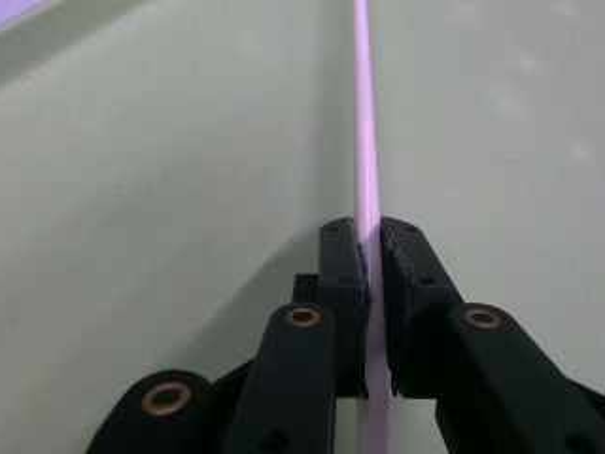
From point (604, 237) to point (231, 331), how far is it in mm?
124

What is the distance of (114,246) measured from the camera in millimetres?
114

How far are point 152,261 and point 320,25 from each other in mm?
107

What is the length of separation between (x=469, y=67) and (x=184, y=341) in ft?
0.46

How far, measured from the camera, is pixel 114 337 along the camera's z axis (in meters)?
0.10

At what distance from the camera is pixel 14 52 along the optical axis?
0.13 meters

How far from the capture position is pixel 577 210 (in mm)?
133

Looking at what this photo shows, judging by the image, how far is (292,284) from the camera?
11.4 centimetres

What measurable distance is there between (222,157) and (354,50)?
6.6 centimetres

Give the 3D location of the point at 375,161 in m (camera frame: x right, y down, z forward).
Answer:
(0.024, -0.021, 0.131)

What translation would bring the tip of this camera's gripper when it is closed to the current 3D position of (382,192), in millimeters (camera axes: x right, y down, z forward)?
(8, -19, 16)

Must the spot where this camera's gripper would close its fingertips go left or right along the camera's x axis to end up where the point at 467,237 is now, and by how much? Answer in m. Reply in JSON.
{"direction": "right", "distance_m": 0.034}

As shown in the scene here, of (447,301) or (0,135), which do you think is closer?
(447,301)

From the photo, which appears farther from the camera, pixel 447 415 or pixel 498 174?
pixel 498 174

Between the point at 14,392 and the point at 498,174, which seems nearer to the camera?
the point at 14,392

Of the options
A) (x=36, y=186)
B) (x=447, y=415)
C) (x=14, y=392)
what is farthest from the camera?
(x=36, y=186)

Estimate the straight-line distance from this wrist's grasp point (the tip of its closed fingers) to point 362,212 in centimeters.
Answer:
1.3

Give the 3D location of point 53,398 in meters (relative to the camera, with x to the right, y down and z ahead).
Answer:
(-0.057, 0.040, 0.098)

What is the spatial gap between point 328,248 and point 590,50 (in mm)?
165

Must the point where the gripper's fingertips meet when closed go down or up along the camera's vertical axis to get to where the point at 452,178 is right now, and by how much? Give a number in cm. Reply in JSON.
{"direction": "up", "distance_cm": 2.4}

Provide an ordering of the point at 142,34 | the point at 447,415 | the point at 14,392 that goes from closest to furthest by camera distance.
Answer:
the point at 447,415
the point at 14,392
the point at 142,34

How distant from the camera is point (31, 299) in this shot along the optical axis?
4.19 inches

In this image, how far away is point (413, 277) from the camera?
75mm

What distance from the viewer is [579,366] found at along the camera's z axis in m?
0.11

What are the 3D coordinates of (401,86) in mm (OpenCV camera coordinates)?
(36, -52, 148)

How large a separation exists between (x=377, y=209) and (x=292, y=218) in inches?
1.05

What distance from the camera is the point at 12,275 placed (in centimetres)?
10.8
